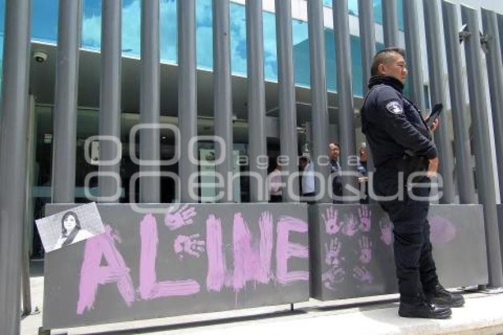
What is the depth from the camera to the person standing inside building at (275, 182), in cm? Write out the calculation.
Edges: (277, 156), (279, 202)
Physical span across the line of sight: about 39.4 cm
Span in the image = sqrt((279 - 277)^2 + (202 - 156)^2) = 46 px
Focal length: about 460 px
Depth = focal length * physical span / span in the image = 460 * 39.4 / 46 = 394.0 cm
